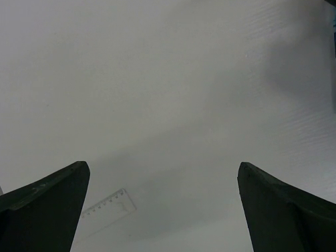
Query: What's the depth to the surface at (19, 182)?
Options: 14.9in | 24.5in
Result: 14.9in
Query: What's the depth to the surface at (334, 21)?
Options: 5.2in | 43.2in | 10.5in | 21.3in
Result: 10.5in
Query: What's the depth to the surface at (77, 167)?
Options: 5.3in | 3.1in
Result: 5.3in
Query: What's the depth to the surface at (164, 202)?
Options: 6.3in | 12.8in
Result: 12.8in
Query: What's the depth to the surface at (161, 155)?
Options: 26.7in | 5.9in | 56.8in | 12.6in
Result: 12.6in
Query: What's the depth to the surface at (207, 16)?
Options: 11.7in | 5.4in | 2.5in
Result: 11.7in
